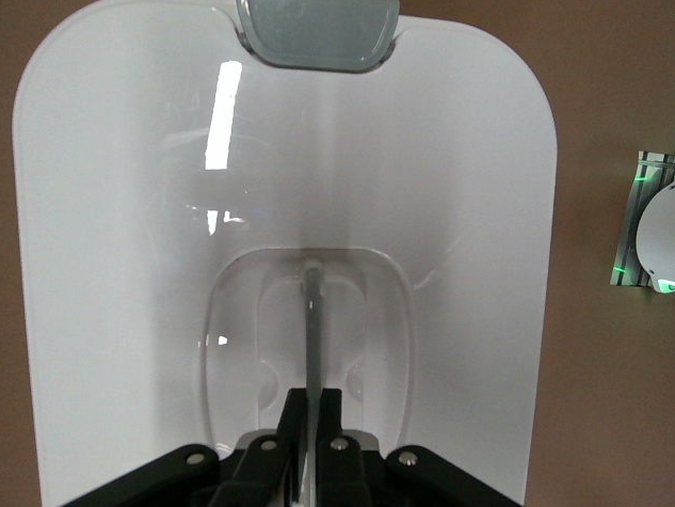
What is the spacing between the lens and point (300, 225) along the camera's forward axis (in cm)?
18.6

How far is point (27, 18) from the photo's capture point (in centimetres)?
36.1

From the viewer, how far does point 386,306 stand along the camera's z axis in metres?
0.19

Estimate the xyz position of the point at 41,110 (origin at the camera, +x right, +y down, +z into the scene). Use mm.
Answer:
(-117, -56, 163)

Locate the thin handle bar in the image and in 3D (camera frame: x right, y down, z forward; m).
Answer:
(312,329), at (-0.010, 0.031, 0.168)

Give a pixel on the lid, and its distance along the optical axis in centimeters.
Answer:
(124,265), 17.8 centimeters

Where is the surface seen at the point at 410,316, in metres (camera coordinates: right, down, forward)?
(0.034, 0.030, 0.196)

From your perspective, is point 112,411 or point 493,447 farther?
point 493,447

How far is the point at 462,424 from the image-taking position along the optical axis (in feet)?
0.67

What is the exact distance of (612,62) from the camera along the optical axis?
505mm

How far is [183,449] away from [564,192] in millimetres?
548

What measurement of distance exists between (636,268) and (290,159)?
603mm

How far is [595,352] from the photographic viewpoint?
589 millimetres

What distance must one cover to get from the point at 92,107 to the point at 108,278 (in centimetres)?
7.0

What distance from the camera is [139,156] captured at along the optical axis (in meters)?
0.17

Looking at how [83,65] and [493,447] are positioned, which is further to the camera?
[493,447]

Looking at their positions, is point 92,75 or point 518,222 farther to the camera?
point 518,222

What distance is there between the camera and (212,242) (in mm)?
183

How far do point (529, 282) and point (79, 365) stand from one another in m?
0.21
